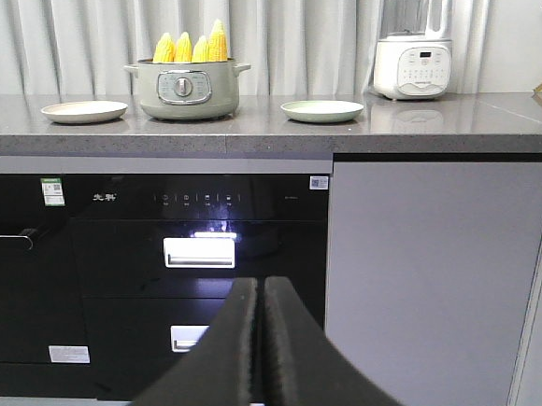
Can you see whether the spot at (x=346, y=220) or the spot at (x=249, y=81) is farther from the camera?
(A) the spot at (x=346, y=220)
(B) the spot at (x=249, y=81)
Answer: (B)
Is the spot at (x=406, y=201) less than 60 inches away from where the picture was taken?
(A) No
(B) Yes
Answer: (B)
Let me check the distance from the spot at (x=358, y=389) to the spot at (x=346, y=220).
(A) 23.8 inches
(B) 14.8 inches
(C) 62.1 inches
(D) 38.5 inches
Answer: (D)
